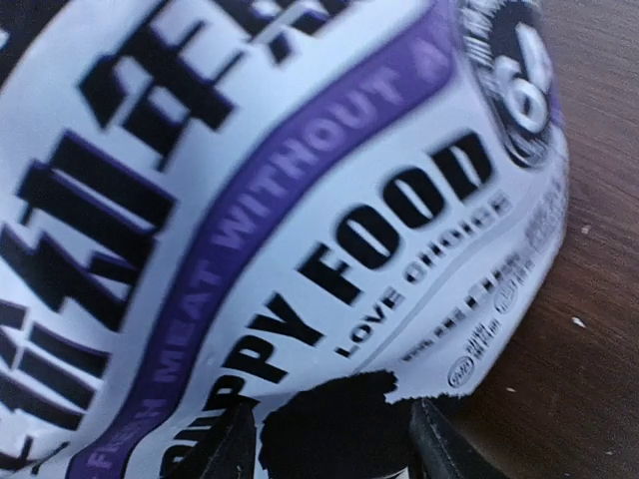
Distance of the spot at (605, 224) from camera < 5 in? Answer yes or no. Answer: No.
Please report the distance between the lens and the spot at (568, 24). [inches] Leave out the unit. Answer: 10.4
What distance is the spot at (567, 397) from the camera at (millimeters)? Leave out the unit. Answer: 161
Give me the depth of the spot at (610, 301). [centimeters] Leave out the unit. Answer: 17.0
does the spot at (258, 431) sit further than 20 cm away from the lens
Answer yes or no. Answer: No.
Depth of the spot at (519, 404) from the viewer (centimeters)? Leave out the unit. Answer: 17.5
